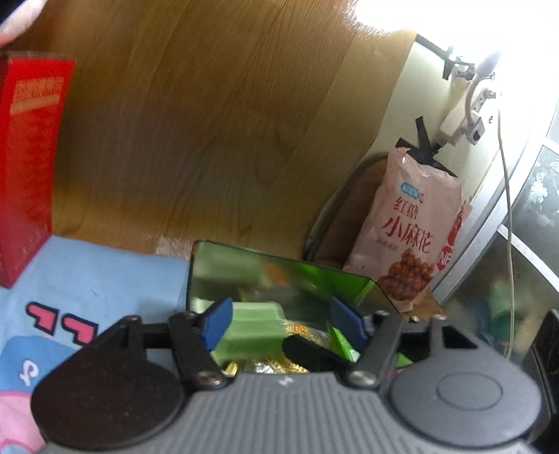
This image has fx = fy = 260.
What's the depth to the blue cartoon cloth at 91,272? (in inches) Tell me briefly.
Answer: I'd estimate 8.1 in.
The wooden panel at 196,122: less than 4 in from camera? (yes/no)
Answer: no
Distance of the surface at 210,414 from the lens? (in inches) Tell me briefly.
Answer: The surface at 210,414 sits about 1.8 in away.
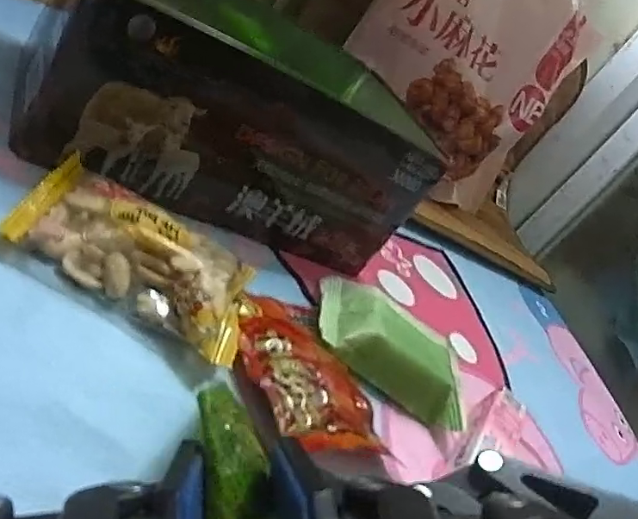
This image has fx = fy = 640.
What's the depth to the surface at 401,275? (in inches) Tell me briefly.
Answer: I'd estimate 15.9 in.
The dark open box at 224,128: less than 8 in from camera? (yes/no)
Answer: no
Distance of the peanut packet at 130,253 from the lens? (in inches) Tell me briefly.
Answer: The peanut packet at 130,253 sits about 8.7 in away.
